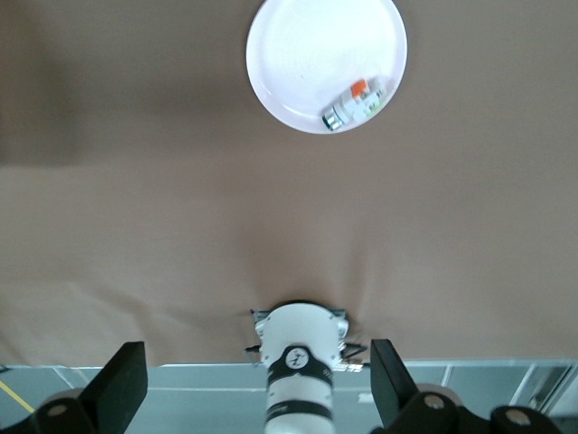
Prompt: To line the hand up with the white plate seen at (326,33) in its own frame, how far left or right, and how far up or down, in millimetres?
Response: Right: 63 mm and up: 227 mm.

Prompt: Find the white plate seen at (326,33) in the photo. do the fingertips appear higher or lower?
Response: Lower.

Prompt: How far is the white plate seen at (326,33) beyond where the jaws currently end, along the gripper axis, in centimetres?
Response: Approx. 29.9 cm.

